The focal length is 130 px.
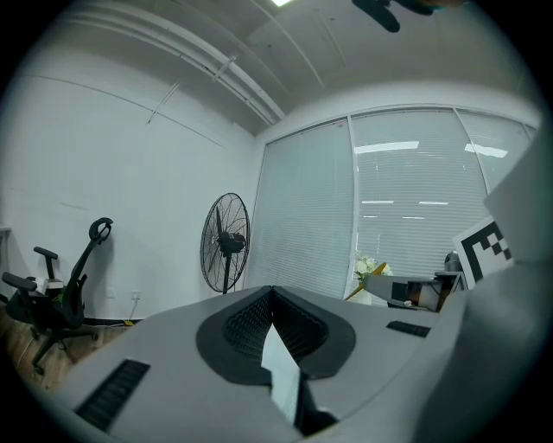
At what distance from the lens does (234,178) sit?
5.324ft

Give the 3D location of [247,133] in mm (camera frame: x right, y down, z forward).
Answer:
(-430, -1363, 1769)

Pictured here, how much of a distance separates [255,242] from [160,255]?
100.2 cm

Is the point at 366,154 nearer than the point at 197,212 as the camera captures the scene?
Yes

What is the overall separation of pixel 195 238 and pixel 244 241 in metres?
0.616

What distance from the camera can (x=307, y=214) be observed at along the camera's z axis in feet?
3.773

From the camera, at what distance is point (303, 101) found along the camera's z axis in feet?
4.601

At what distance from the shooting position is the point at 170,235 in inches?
42.14

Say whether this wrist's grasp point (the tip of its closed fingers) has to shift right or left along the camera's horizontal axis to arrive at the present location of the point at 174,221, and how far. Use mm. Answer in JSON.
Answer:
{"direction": "left", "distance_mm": 1004}

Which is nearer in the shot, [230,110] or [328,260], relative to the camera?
[328,260]

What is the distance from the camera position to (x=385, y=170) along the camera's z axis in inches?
30.99

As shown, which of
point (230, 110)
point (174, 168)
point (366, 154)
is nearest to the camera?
point (366, 154)

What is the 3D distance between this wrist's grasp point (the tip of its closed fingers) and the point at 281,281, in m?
1.190

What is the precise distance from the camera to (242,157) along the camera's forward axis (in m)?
1.708

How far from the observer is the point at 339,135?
1.065 meters

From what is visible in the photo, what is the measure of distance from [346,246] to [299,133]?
1348mm

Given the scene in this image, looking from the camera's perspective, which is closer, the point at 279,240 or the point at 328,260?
the point at 328,260

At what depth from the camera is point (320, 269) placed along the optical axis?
983 millimetres

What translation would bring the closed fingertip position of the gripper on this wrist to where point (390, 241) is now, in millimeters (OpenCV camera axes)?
(775, 83, 608)

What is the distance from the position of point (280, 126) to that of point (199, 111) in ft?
3.550

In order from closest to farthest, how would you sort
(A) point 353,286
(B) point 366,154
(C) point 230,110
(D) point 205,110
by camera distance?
1. (A) point 353,286
2. (B) point 366,154
3. (D) point 205,110
4. (C) point 230,110

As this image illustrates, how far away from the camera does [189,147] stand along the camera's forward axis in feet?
3.807

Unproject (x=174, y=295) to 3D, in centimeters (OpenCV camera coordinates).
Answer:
(-106.4, 78.1, 107.0)

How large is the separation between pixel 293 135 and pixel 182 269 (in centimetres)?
198.3

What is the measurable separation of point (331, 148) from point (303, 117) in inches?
26.83

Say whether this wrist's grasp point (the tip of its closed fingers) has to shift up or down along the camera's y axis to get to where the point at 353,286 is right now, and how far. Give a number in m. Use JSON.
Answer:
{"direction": "down", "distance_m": 0.418}

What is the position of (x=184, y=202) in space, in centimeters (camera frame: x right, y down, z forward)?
(-92.9, -19.4, 117.0)
